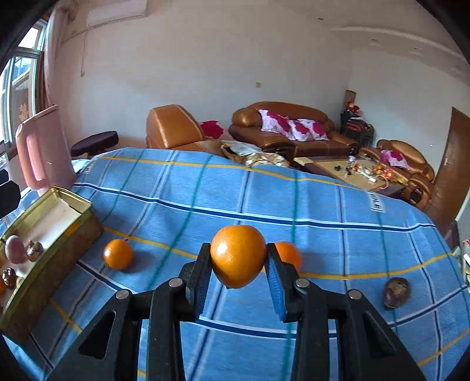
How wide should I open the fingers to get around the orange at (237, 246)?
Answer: 0.032 m
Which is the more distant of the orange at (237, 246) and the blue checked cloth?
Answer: the blue checked cloth
